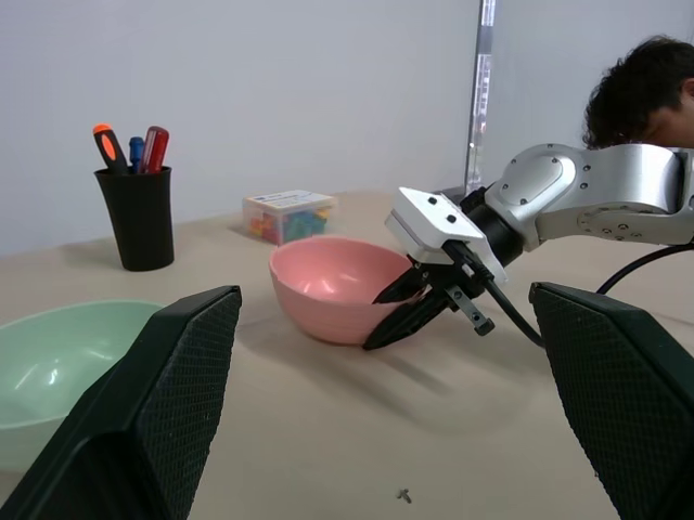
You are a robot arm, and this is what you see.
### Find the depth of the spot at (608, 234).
283 millimetres

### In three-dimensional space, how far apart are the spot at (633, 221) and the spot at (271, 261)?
256 millimetres

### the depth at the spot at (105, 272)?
510 millimetres

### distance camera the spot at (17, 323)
273 millimetres

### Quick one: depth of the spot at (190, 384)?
72 millimetres

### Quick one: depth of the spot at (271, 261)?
351 millimetres

